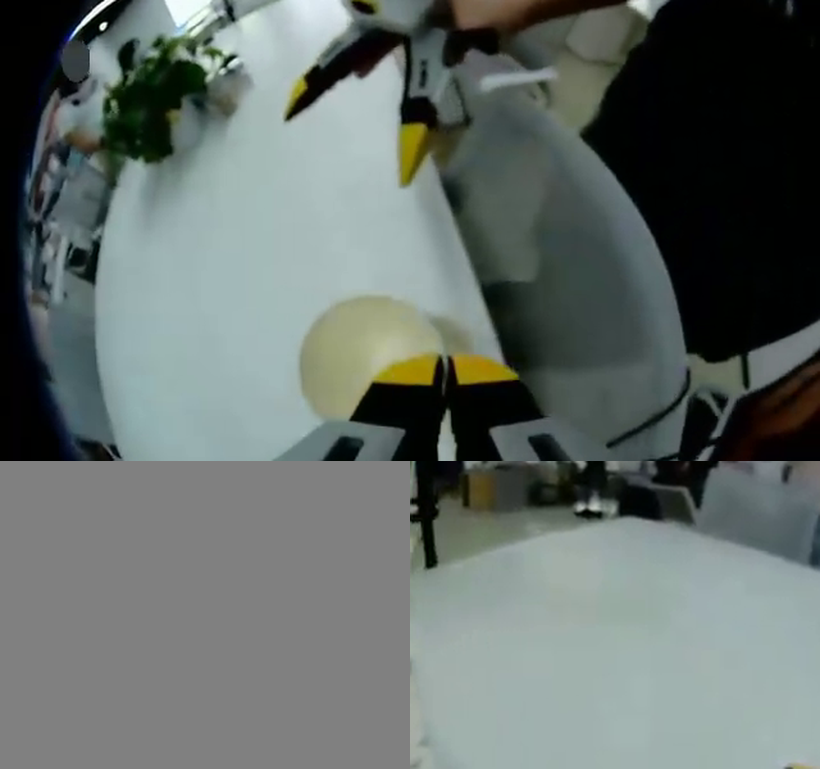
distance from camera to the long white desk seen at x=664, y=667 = 16.6 inches
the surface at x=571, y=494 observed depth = 203.8 inches
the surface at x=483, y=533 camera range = 150.4 inches
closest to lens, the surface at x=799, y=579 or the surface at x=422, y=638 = The surface at x=422, y=638
